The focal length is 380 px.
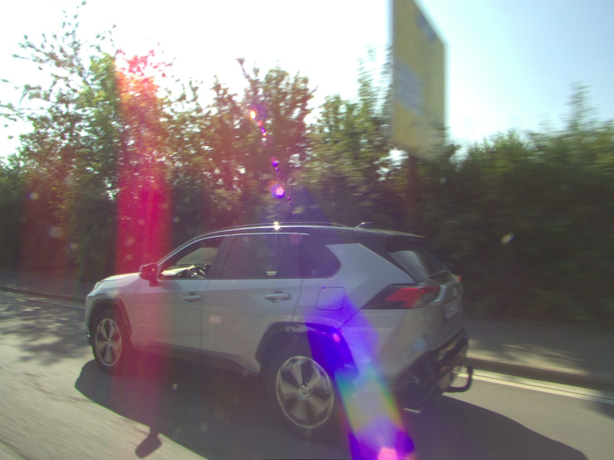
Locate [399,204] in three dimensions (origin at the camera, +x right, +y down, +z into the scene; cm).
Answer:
(206, -55, 846)

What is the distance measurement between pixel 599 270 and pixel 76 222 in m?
15.0

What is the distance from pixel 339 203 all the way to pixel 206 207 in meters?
4.39

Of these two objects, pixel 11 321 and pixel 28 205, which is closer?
pixel 11 321

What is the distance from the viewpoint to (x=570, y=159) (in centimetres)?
694

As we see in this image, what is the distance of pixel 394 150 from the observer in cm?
680

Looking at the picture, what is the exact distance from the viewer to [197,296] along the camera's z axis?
356 cm

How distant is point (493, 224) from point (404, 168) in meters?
2.11

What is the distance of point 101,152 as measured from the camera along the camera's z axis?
44.8 ft

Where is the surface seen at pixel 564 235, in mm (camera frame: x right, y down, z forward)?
(4443, 102, 6564)

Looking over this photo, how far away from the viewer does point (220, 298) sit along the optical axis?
334cm

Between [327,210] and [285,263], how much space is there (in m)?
5.52

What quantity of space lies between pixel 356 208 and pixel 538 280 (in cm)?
366

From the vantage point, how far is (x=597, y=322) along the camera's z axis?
20.3ft

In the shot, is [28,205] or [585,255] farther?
[28,205]

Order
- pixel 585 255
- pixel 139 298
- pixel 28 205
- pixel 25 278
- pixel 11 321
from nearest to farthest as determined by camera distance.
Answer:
pixel 139 298
pixel 585 255
pixel 11 321
pixel 25 278
pixel 28 205

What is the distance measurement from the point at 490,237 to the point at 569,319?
1.78 m

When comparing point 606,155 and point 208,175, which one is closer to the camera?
point 606,155

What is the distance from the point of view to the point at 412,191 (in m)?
7.93

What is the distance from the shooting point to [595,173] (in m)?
6.54

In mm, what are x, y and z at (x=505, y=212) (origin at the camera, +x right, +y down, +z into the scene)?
(3547, -306, 6812)

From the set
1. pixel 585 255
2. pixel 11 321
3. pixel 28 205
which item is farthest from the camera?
pixel 28 205

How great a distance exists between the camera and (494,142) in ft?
26.5
